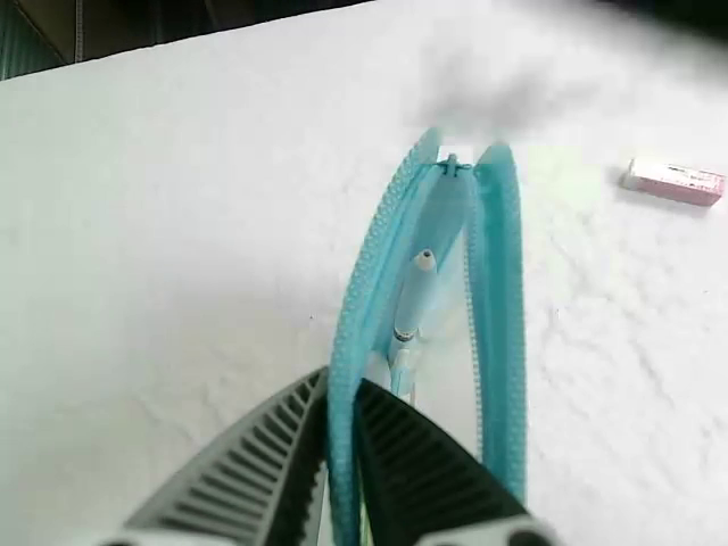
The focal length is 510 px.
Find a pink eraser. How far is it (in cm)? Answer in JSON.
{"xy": [673, 180], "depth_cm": 34.4}
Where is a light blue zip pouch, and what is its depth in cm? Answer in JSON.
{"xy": [455, 284], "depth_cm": 33.7}
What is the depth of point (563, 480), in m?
0.285
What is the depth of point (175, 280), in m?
0.356
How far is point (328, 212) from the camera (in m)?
0.369
